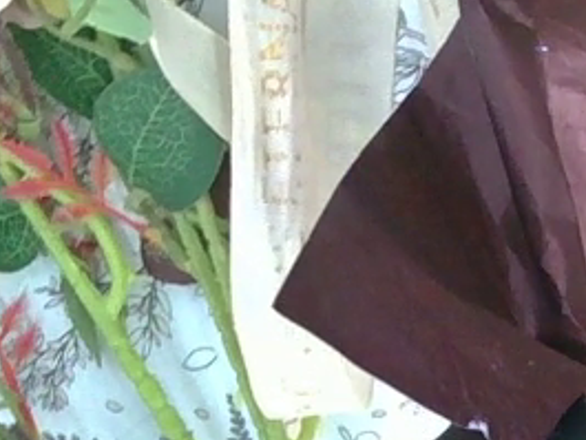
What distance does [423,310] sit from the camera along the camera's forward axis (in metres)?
0.108

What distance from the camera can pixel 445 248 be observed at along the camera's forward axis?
11.7cm

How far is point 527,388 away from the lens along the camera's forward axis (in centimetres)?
10.4

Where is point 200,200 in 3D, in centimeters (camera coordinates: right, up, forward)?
(-2.1, 0.5, 24.2)

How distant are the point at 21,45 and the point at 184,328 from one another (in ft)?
0.274

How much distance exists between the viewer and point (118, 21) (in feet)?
0.710

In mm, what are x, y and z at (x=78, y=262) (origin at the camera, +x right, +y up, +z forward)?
(-52, -11, 264)

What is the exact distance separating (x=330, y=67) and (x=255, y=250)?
58 mm

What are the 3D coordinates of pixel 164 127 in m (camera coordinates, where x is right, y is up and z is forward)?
(-0.028, 0.021, 0.236)

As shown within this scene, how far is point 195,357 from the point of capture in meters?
0.271

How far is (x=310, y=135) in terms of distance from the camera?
24.2 centimetres

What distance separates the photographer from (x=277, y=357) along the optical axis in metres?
0.219

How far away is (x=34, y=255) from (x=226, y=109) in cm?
7.8

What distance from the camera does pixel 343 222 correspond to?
117 mm

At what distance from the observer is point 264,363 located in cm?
22.0

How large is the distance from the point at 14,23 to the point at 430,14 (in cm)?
9.4

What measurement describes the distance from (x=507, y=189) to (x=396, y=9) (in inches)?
4.75

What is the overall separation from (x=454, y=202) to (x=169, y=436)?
15.8 centimetres
